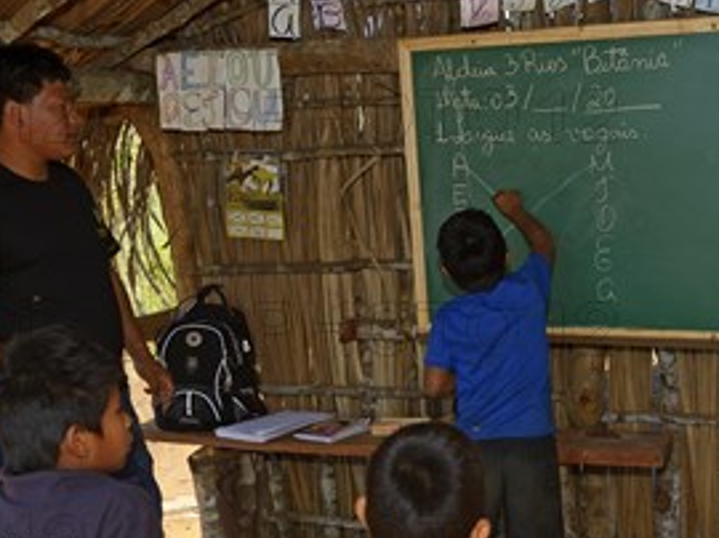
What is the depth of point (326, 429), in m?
4.777
